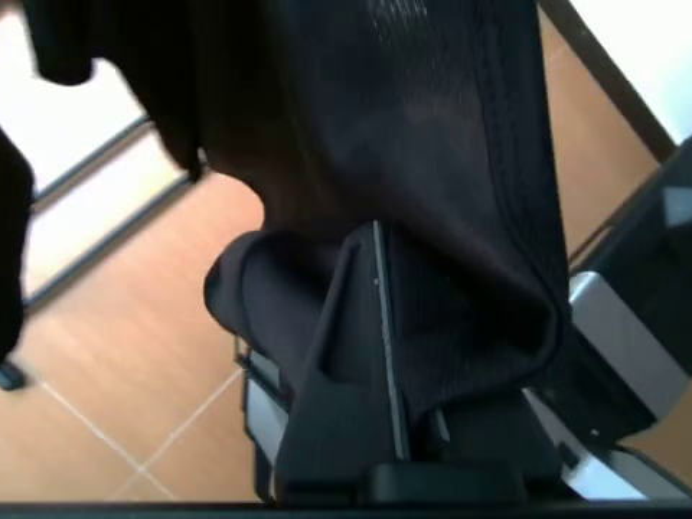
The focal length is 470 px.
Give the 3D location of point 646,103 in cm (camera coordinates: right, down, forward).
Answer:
(90.0, -46.8, 136.3)

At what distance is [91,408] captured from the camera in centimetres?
103.2

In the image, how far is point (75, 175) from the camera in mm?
1013

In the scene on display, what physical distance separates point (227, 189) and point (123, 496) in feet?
2.393

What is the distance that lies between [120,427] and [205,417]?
184mm

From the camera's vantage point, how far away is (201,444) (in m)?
1.088

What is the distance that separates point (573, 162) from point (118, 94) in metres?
1.230

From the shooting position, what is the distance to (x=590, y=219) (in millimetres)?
1385

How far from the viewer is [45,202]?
39.50 inches

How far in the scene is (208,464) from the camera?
109.1 cm

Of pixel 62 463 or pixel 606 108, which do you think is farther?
pixel 606 108

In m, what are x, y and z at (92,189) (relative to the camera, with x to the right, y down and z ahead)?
(-0.553, -0.153, 1.026)

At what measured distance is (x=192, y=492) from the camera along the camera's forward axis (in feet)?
3.526

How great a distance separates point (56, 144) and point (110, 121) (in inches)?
4.70

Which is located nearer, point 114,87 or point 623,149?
point 114,87

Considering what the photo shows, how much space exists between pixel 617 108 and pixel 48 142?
5.084 ft

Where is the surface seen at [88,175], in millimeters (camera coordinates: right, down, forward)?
(-561, -185, 1023)

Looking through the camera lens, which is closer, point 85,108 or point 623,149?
point 85,108

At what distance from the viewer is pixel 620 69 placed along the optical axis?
1.324 m

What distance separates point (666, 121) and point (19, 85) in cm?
170.5

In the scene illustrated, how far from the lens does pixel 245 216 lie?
1.116 metres
